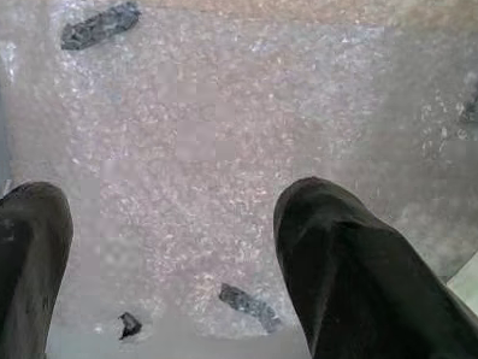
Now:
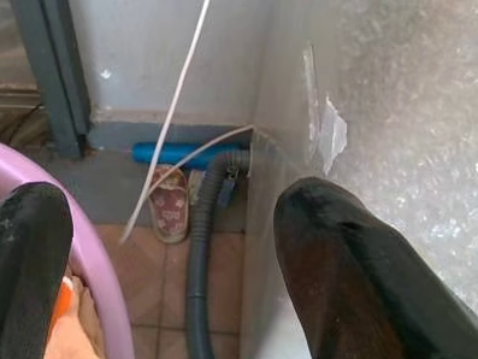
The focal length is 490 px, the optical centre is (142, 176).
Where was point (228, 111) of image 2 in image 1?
hidden
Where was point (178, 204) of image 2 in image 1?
hidden
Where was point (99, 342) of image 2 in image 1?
out of view
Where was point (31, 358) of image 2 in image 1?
on the gripper
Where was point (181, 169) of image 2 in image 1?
hidden
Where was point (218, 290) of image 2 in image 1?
hidden
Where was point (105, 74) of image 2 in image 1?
out of view
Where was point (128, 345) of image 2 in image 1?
out of view
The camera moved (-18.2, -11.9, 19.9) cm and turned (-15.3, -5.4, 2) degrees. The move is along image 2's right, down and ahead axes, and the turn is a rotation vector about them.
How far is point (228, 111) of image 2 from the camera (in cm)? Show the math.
Match in image 1: hidden, so can't triangulate
Depth by eye ≈ 94.1 cm
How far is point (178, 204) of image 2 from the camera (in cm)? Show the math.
Match in image 1: hidden, so can't triangulate
Depth by eye ≈ 92.6 cm
